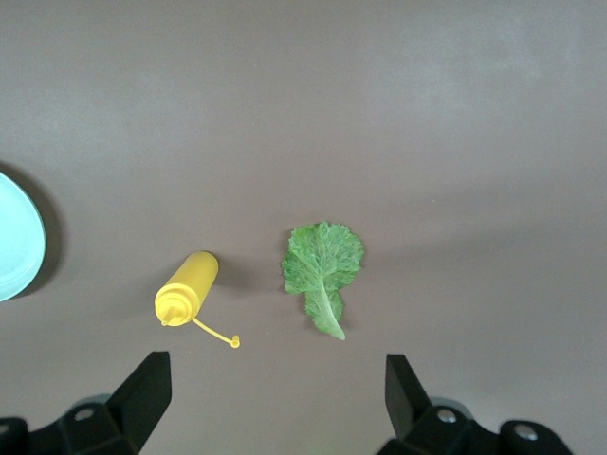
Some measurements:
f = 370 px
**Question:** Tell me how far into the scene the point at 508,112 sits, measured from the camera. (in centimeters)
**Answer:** 51.0

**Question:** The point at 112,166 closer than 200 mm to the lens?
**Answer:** No.

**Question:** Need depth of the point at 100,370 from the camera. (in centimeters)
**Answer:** 55.2

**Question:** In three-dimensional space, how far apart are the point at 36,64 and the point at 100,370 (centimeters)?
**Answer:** 43.2

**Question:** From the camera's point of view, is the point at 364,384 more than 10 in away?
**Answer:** Yes.

